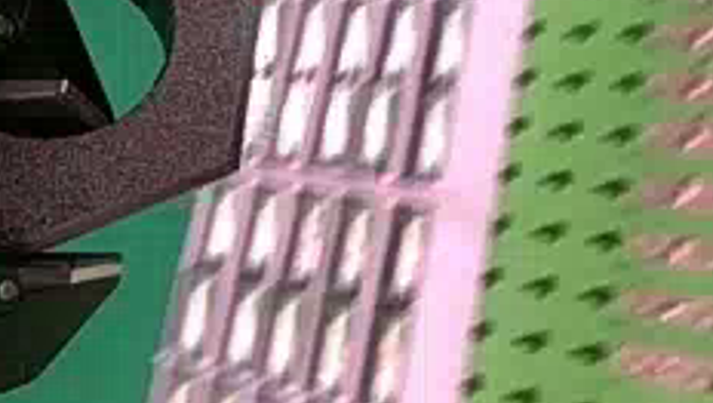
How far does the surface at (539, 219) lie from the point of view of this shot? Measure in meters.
~0.610 meters
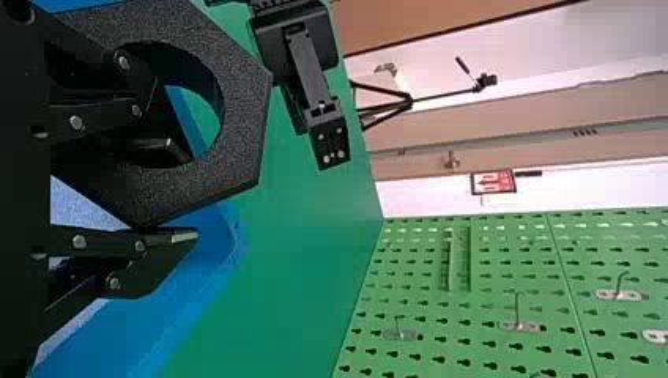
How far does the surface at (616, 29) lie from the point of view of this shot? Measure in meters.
~1.893 meters
